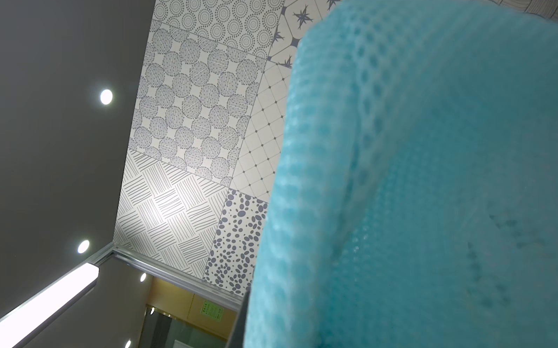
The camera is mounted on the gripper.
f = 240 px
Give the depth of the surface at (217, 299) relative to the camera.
75.9 cm

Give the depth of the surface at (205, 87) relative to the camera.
64.5 cm

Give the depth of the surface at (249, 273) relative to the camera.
76.0 cm

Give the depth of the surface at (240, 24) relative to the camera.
61.0 cm

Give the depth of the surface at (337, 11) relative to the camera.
5.8 cm

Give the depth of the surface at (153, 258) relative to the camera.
77.4 cm

